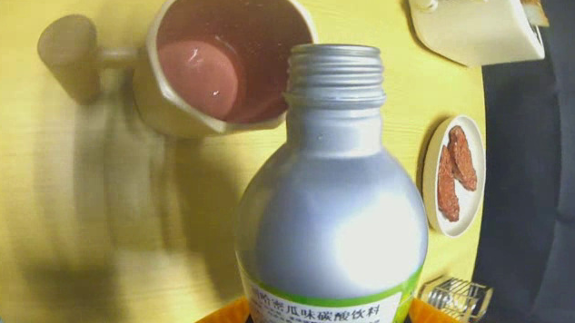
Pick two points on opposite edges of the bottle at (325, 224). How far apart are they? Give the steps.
Real size ≈ 5.8 cm
Edge pixels: (236, 224), (426, 224)
Apparent size = 426 - 236 = 190 px
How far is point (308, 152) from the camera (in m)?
0.082
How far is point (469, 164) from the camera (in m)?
0.451
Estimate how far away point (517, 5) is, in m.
0.257
